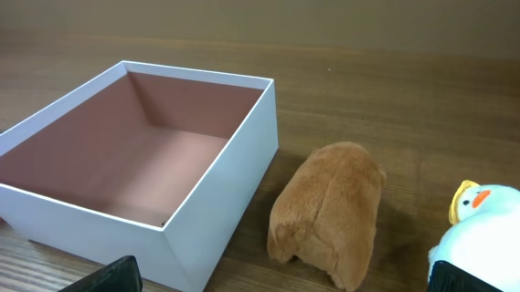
> Starting at the brown plush in the picture, which direction, right or left, leads horizontally to the white penguin-like toy?
(A) right
(B) left
A
> Is less or more of the white penguin-like toy found on the photo's right half than on its left half?
(A) more
(B) less
A
